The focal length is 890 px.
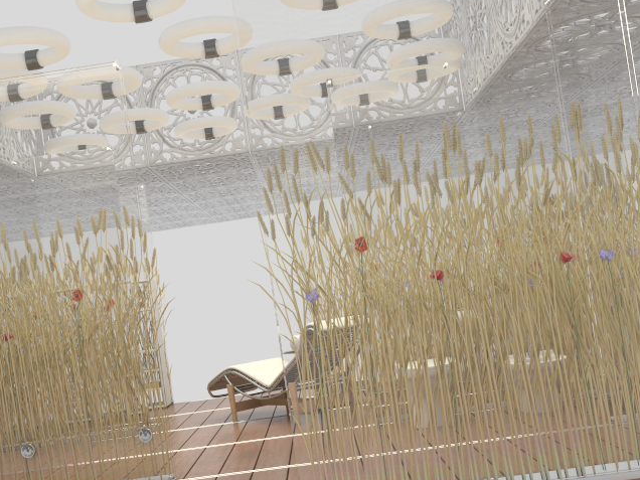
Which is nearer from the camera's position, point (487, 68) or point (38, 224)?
point (487, 68)

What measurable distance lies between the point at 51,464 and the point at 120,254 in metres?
1.35

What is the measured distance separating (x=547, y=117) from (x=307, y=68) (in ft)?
3.74

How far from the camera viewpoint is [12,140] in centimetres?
546

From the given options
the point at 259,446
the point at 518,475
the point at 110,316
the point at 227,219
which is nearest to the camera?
the point at 518,475

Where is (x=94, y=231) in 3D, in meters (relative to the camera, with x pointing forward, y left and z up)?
(5.42, 1.39, 0.05)

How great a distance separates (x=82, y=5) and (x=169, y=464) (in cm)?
290

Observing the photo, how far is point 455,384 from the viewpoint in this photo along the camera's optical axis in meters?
4.14

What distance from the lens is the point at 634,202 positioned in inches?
165

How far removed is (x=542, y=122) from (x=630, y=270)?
31.1 inches

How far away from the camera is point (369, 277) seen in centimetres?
417

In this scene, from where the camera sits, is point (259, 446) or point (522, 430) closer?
point (522, 430)

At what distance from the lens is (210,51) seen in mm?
7020

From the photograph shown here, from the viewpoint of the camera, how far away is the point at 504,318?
4160 mm

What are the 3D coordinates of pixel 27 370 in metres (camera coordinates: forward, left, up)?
(5.36, 1.79, -0.80)

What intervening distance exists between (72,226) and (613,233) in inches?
123

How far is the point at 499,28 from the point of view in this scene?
425 centimetres

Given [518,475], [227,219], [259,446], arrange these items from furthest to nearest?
[227,219], [259,446], [518,475]

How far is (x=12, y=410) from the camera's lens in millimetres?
5348

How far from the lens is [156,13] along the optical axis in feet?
19.5

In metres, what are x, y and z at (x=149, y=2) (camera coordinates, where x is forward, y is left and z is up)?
(5.95, 1.13, 1.57)

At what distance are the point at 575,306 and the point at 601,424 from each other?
21.7 inches

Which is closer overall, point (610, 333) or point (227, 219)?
point (610, 333)
